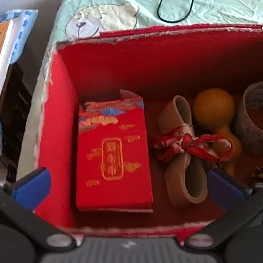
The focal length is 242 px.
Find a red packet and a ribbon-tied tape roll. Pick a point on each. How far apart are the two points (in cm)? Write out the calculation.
Red packet: pixel (113, 155), depth ~ 25.9 cm
Ribbon-tied tape roll: pixel (183, 152), depth ~ 25.3 cm
Difference in the image plane ~ 7.5 cm
Depth difference = 25.9 - 25.3 = 0.6 cm
Straight-line distance = sqrt(difference in the image plane**2 + depth difference**2) = sqrt(7.5**2 + 0.6**2) = 7.5 cm
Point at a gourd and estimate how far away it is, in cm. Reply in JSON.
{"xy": [216, 110], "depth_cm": 27.4}
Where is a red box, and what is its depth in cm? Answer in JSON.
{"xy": [188, 51], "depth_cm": 26.5}
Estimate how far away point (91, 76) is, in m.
0.29
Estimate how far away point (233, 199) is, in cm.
10.0
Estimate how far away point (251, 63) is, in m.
0.29
